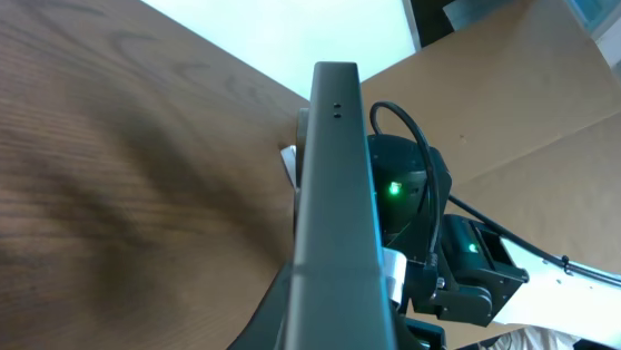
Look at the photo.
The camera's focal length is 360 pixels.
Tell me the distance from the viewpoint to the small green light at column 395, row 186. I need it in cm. 24.0
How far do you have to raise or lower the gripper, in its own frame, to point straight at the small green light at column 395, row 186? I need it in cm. down 5.5
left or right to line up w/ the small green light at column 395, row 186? right
